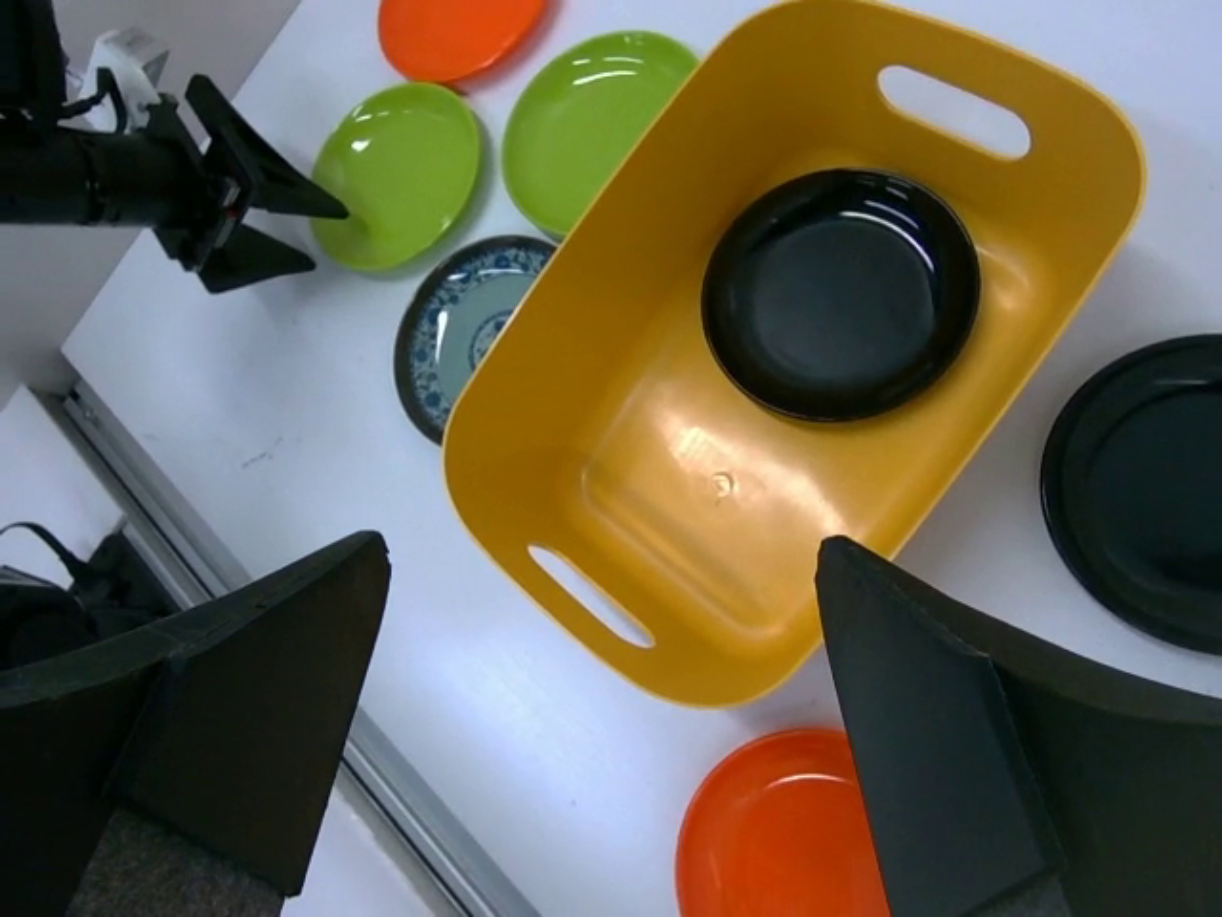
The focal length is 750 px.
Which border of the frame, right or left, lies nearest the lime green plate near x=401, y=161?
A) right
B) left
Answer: B) left
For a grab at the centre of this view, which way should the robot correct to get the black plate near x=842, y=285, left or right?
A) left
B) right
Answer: B) right
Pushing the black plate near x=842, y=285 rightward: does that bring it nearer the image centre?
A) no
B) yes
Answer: A) no
